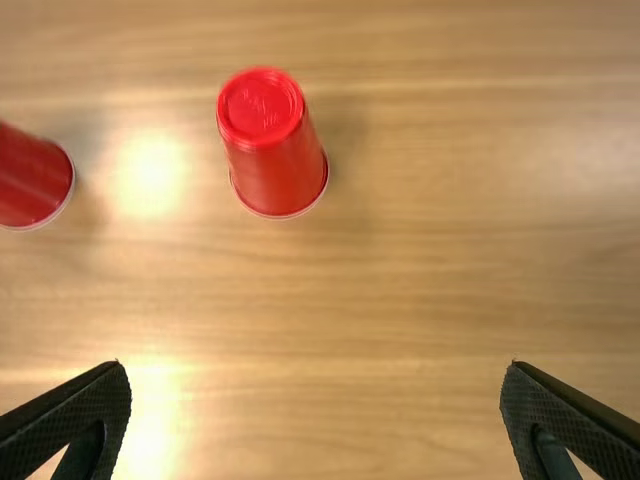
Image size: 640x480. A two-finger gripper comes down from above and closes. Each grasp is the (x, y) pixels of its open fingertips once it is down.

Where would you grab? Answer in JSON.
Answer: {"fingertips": [[213, 157], [324, 124]]}

